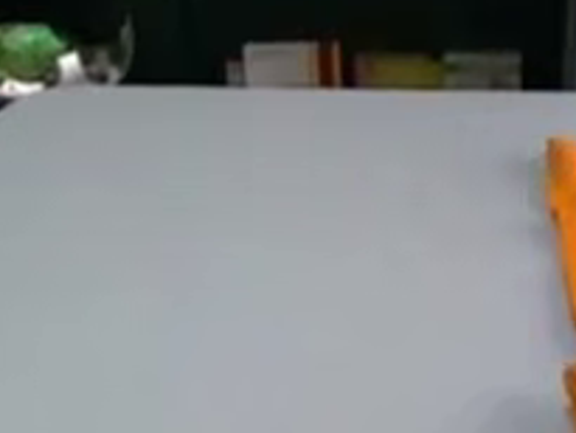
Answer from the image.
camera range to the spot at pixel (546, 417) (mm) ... 274
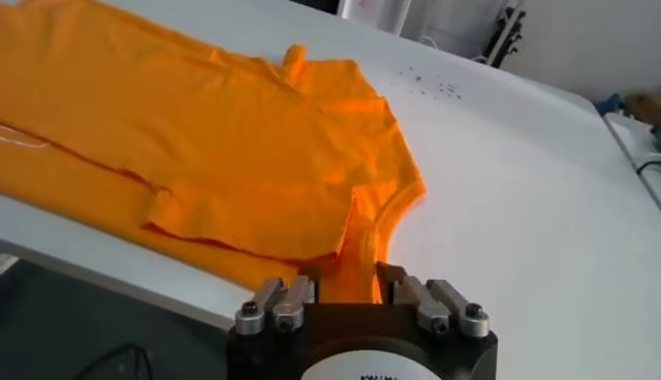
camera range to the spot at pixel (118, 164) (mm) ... 296
